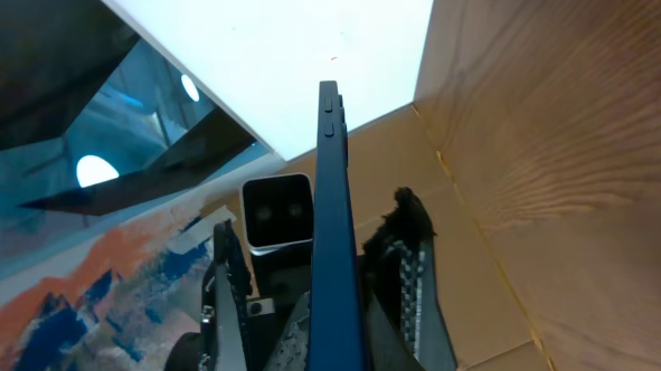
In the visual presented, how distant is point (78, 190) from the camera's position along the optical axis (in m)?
0.79

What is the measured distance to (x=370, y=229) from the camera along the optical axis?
2.803 ft

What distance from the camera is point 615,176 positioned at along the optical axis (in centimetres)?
33.3

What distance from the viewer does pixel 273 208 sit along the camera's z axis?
209 mm

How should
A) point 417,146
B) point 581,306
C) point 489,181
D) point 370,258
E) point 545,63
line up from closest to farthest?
point 370,258 < point 545,63 < point 581,306 < point 489,181 < point 417,146

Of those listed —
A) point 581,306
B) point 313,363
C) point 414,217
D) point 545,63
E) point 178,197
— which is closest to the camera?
point 313,363

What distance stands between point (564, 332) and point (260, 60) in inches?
26.16

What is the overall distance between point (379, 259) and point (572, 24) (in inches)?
11.07

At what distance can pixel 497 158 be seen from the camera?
56.5cm

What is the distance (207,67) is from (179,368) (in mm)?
378

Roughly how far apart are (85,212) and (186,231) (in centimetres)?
26.2

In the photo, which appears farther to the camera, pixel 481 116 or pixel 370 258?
pixel 481 116

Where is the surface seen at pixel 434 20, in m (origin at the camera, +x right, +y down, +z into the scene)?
(0.157, -0.249, 0.548)

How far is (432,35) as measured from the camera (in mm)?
582

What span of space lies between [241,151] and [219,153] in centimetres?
5.1

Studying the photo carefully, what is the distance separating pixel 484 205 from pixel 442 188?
0.453ft

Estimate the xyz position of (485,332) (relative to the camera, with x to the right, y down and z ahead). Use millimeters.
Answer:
(340, 322, 788)

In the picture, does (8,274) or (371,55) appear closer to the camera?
(371,55)

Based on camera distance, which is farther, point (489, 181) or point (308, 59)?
point (489, 181)

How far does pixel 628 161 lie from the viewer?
0.31 metres

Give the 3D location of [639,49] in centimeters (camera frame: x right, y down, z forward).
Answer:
(21.6, -9.5, 25.4)

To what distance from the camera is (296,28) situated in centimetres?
45.7

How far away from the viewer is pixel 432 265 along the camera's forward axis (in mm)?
115
